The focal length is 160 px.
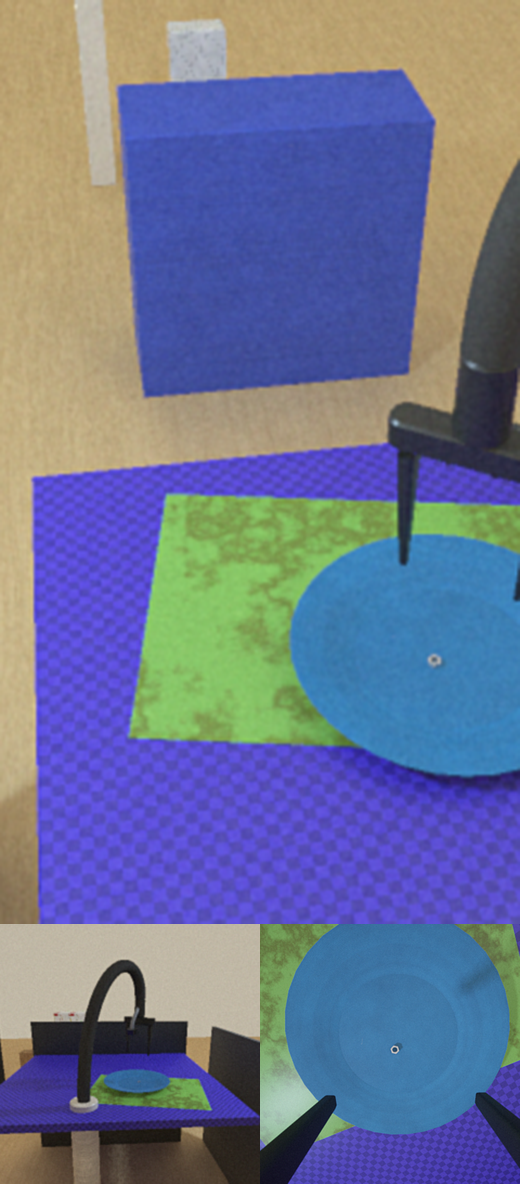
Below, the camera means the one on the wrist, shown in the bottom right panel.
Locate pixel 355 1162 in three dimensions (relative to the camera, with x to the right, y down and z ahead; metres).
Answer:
(-0.055, 0.177, 0.263)

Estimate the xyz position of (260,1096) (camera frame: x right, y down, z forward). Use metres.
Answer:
(-0.184, 0.061, 0.244)

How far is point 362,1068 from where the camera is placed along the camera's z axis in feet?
0.712

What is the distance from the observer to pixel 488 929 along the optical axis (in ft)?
0.554

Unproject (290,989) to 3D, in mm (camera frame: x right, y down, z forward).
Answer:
(-109, -71, 185)

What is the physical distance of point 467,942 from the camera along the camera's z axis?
0.158 m

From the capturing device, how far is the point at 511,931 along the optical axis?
167 millimetres

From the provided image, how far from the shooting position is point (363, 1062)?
21.5cm

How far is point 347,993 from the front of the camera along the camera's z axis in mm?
194

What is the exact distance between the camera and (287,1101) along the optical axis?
0.797 ft

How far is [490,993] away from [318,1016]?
204 mm

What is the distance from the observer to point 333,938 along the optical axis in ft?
0.556

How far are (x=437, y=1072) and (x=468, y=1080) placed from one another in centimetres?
4.2

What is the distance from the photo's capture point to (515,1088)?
0.211m

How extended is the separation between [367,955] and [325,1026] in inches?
3.81
